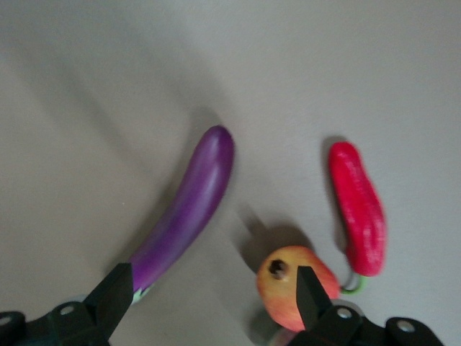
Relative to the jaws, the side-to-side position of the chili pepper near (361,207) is 5 inches to the right.
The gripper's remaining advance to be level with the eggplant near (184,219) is 4 inches.
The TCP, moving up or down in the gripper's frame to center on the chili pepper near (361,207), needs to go 1 inch up.
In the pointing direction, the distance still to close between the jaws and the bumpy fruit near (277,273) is 3 inches.
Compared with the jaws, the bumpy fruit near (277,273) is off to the right.
